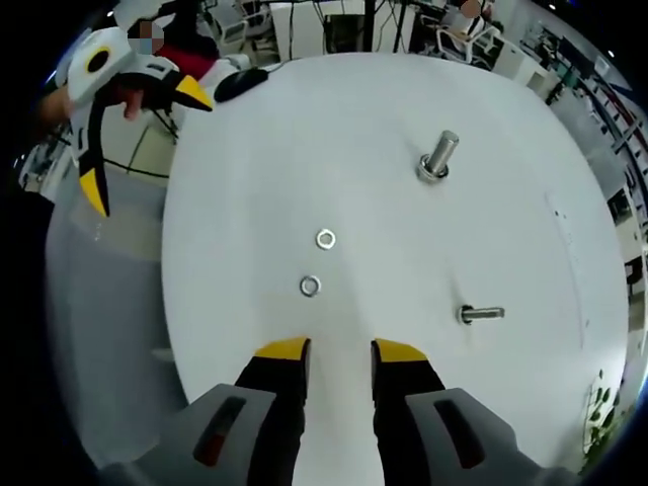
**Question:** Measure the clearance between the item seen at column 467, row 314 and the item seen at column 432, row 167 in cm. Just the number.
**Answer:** 13.0

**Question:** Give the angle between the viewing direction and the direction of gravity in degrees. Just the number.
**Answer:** 19

